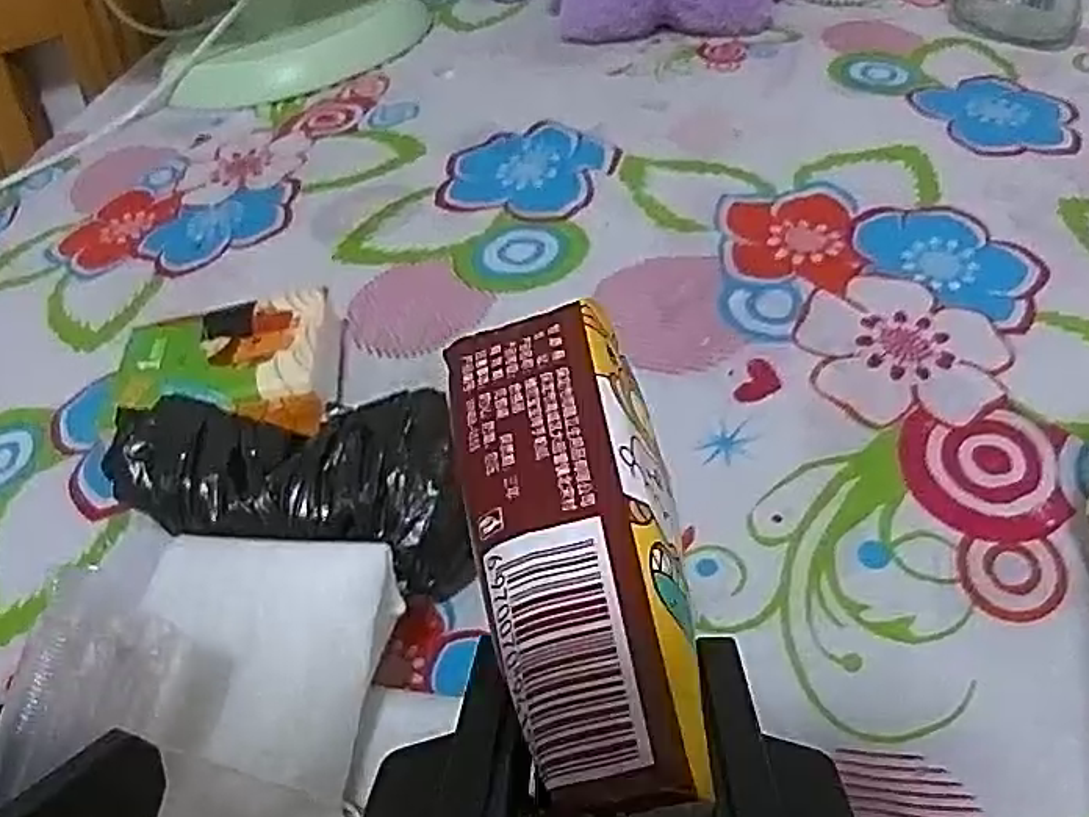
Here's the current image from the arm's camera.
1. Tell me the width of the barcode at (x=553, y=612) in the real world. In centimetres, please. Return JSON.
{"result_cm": 1.3}
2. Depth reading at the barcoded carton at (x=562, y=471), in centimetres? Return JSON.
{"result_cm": 11.2}
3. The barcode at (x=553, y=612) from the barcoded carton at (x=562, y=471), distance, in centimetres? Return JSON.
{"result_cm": 1.9}
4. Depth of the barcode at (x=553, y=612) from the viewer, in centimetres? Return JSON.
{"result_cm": 10.0}
